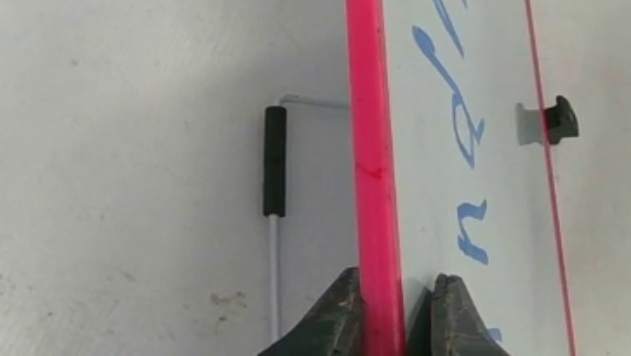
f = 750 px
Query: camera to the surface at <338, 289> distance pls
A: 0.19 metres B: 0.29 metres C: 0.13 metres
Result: C
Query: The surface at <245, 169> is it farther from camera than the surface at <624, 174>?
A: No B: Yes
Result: A
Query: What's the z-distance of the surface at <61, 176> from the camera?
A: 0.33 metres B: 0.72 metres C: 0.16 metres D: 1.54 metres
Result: A
